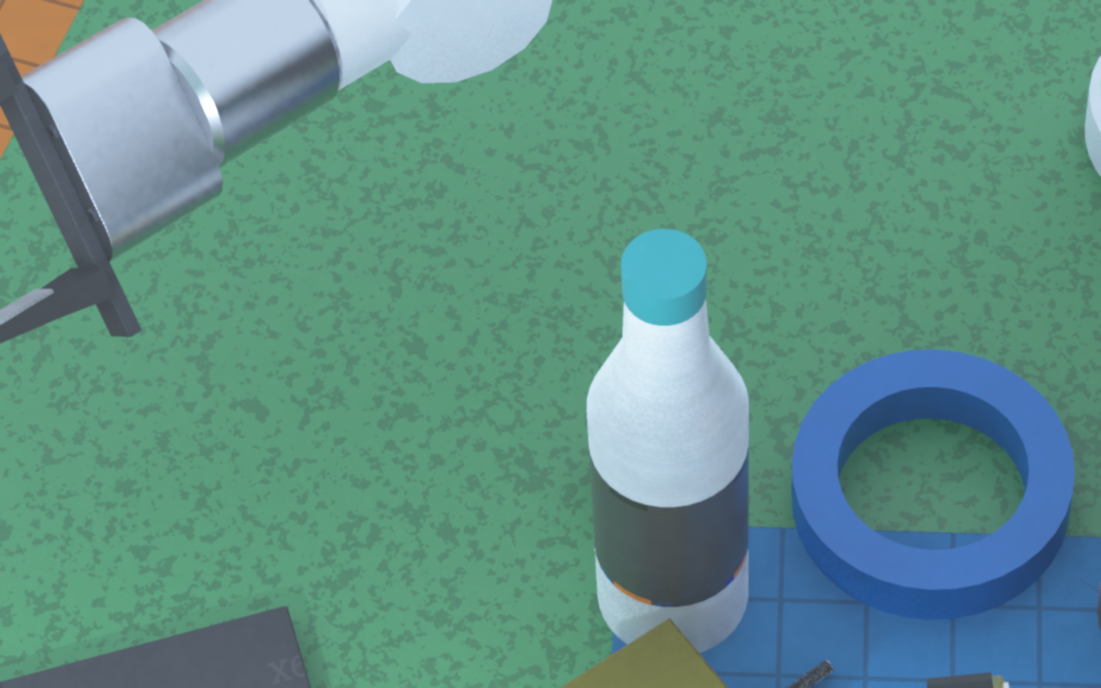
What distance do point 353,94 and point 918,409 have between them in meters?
0.291

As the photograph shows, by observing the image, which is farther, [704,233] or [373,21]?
[704,233]

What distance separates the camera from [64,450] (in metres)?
1.702

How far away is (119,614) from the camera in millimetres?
1658

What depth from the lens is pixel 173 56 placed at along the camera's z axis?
151.8 cm

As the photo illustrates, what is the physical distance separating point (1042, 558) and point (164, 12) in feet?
1.536

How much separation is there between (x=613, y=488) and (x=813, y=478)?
133 mm

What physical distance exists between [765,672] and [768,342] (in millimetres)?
155

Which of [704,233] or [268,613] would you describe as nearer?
[268,613]

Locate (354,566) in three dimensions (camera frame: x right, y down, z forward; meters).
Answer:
(-0.078, 0.089, 1.666)

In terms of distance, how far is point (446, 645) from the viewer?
1.645 meters

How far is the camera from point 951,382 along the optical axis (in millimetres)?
1673

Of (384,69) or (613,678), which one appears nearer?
(613,678)

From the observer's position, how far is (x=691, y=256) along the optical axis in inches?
57.53

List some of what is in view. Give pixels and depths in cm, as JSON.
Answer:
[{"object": "bottle", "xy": [669, 456], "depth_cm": 151.6}]

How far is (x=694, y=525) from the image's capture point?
155.5cm

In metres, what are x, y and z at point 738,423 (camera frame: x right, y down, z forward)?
(0.069, 0.029, 1.527)

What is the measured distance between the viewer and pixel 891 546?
163.3 centimetres
